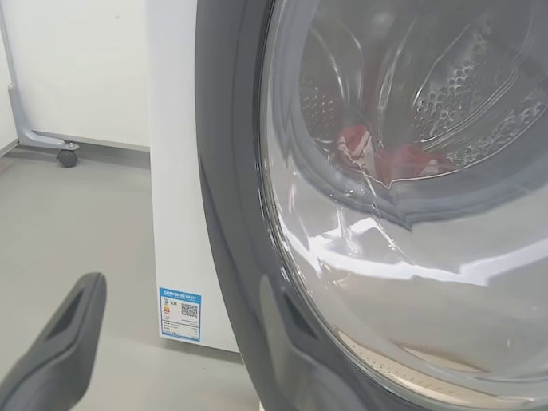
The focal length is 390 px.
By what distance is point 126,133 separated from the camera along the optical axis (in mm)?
1021

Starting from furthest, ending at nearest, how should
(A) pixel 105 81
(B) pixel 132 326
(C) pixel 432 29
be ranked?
(A) pixel 105 81 → (B) pixel 132 326 → (C) pixel 432 29

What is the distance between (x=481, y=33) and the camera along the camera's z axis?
41.5 cm

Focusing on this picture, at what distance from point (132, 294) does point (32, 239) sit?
289 millimetres

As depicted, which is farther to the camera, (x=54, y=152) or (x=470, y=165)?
(x=54, y=152)

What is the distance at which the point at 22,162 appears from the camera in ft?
3.377

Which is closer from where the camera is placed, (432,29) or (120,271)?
(432,29)

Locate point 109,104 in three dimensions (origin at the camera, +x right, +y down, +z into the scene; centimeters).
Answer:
(-42.8, -26.7, 97.4)

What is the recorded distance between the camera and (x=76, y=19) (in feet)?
2.802

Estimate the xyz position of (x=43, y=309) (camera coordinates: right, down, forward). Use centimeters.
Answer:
(-40.7, 18.7, 62.4)

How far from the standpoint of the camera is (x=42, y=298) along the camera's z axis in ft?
2.114

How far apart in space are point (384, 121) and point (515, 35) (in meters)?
0.136

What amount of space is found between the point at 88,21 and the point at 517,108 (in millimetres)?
858

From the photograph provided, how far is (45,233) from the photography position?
790mm

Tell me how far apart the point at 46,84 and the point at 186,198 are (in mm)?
765

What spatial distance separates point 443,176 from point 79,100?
88.6 cm

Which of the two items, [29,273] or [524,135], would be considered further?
[29,273]

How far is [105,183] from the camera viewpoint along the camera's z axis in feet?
3.238

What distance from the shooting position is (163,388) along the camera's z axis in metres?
0.548

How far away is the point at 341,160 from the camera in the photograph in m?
0.475

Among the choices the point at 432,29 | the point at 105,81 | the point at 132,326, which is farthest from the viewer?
the point at 105,81

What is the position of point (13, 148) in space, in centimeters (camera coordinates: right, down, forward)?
(-75.0, -16.9, 101.3)

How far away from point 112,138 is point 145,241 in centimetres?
38.8
